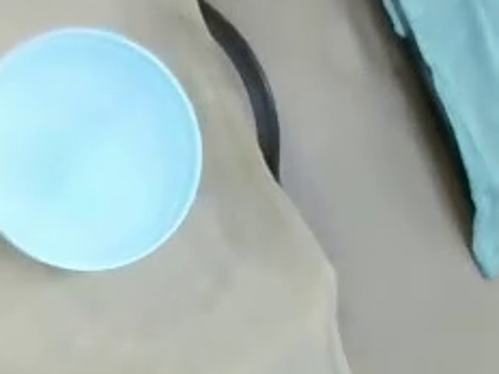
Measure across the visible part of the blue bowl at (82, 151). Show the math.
Actual span ≈ 11.5 cm
Edge pixels: (83, 29), (83, 271)
Span in the image = 271 - 29 = 242 px
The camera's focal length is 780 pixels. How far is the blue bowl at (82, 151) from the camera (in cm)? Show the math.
Distance = focal length × actual span / span in the image = 780 × 11.5 / 242 = 37.1 cm
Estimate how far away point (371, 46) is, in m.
0.504
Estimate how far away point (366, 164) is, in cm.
50.0
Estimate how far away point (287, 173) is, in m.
0.471
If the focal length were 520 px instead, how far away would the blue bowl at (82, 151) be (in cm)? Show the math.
Distance = focal length × actual span / span in the image = 520 × 11.5 / 242 = 24.7 cm
